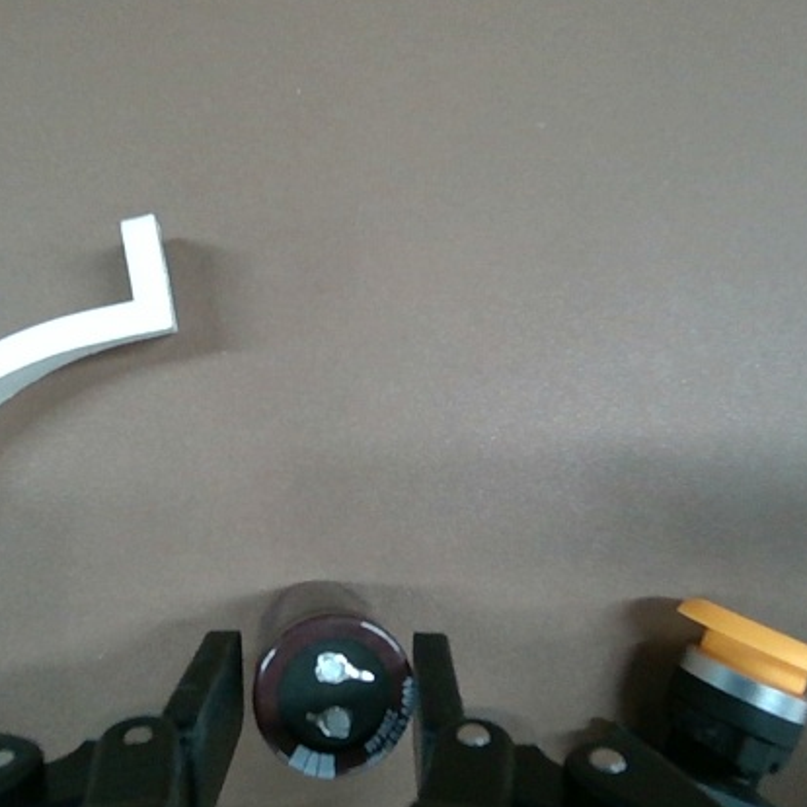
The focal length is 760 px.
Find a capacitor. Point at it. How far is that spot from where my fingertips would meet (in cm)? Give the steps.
Where the fingertips would meet: at (325, 703), depth ≈ 16.4 cm
Capacitor: at (334, 681), depth ≈ 13.9 cm
Ahead = object depth − fingertip depth = 13.9 − 16.4 = -2.5 cm
Right of the fingertips ≈ 0.3 cm
Down from the fingertips ≈ -1.4 cm
Distance = √(ahead² + right² + down²) = √((-2.5)² + 0.3² + (-1.4)²) = 2.9 cm
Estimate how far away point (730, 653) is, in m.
0.173
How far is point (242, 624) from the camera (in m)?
0.179
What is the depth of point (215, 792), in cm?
13.8
